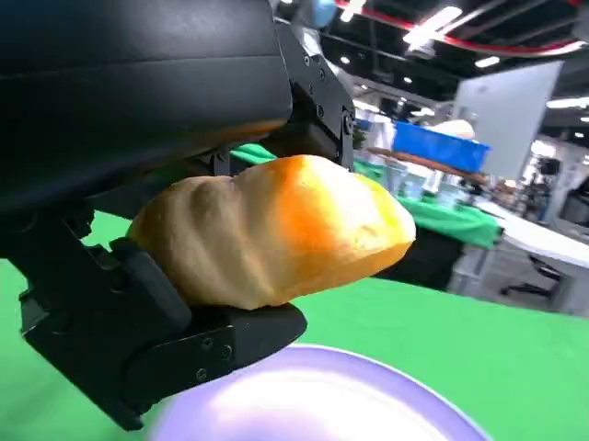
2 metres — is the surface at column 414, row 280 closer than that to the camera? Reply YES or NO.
YES
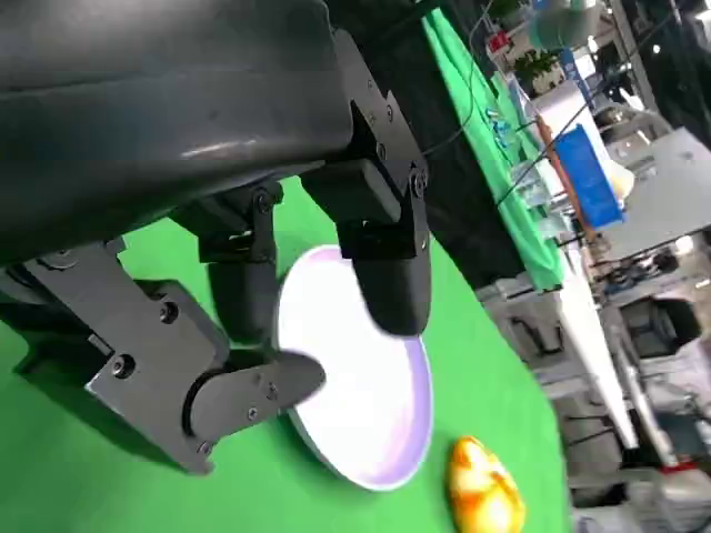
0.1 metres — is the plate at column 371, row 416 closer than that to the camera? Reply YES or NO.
NO
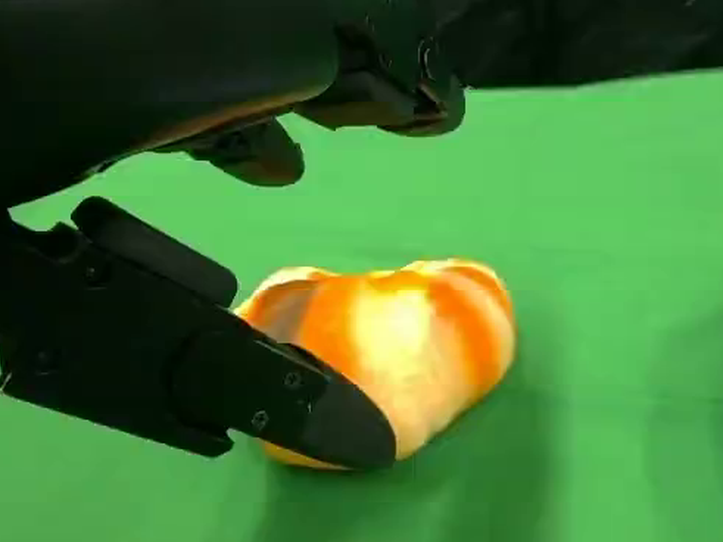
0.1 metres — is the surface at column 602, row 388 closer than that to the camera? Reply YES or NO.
NO
